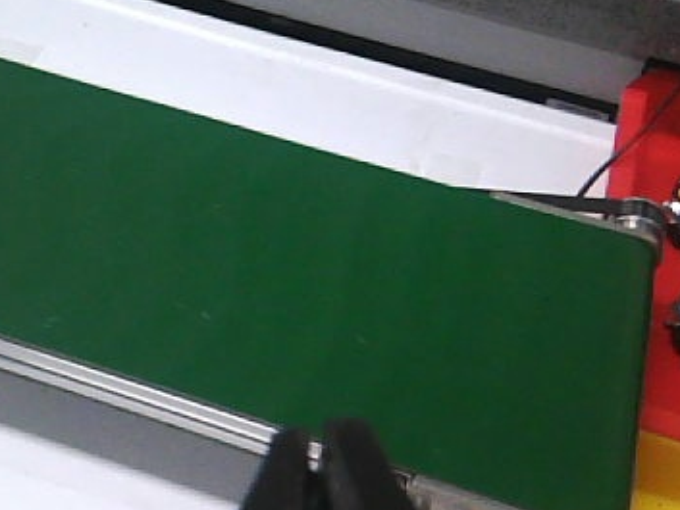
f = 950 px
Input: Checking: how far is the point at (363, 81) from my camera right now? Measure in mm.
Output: Depth: 590 mm.
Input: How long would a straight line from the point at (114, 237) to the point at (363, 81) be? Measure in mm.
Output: Close to 242 mm.
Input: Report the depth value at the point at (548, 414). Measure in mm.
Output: The point at (548, 414) sits about 365 mm away.
